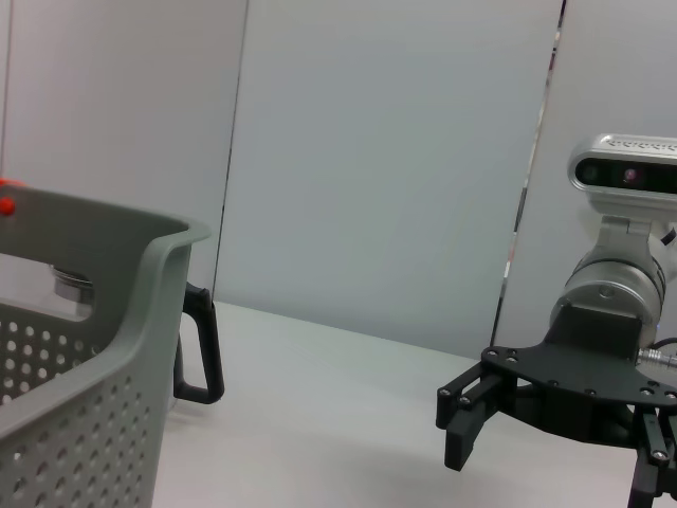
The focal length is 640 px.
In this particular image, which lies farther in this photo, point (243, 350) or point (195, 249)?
point (195, 249)

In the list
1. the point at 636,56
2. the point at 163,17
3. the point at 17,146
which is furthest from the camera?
the point at 636,56

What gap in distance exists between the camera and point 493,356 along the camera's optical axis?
36.8 centimetres

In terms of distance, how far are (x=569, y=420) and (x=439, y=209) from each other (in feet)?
1.709

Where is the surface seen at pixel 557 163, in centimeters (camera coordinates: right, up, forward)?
(28.0, 11.7, 80.0)

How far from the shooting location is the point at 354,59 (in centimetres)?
82.0

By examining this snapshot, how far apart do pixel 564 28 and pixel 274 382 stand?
53.9 centimetres

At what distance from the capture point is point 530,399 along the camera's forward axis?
351 millimetres

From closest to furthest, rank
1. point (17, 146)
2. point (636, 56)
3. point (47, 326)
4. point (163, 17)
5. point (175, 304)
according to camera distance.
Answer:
1. point (175, 304)
2. point (47, 326)
3. point (17, 146)
4. point (163, 17)
5. point (636, 56)

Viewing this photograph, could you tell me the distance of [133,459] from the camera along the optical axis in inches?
10.28

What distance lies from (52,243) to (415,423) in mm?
370

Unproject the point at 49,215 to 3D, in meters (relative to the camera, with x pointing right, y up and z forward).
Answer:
(-0.142, 0.022, 0.327)

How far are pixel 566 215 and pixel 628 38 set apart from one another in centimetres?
21.7

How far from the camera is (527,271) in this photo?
82.6cm

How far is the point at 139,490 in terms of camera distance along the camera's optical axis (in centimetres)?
27.4

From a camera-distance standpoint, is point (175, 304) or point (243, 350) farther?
point (243, 350)

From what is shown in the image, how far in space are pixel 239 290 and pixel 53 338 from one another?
564 millimetres

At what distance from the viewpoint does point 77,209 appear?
322mm

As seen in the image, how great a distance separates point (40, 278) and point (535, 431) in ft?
1.554

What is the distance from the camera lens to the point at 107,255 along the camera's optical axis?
12.52 inches

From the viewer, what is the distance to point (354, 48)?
81.8 cm

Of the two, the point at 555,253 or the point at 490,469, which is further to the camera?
the point at 555,253

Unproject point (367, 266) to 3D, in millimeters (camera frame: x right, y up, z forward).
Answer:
(49, -11, 860)
